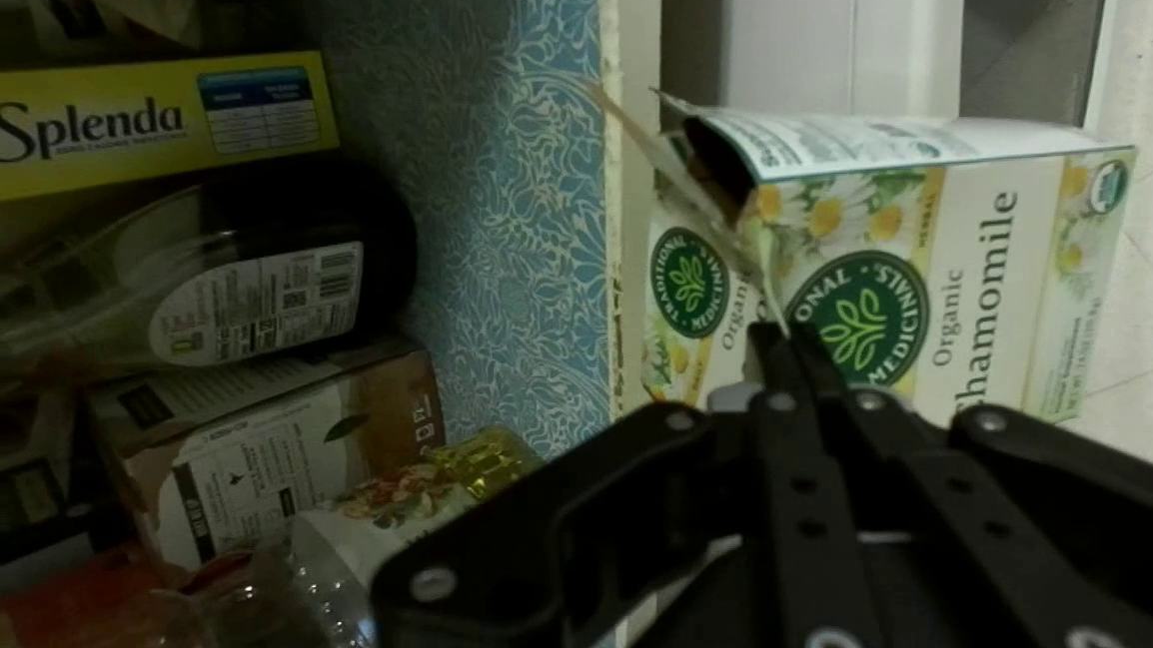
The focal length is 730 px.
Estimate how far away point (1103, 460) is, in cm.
11.0
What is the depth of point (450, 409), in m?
0.38
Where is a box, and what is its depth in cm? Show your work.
Position in the image: (104, 125)
Endpoints: (152, 63), (169, 173)
Size in the image = sqrt((169 - 152)**2 + (173 - 63)**2) = 111 px
Real size ~ 4.6 cm
Distance from the camera = focal length * real size / size in the image = 730 * 4.6 / 111 = 30.3 cm
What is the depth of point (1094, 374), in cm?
50.3
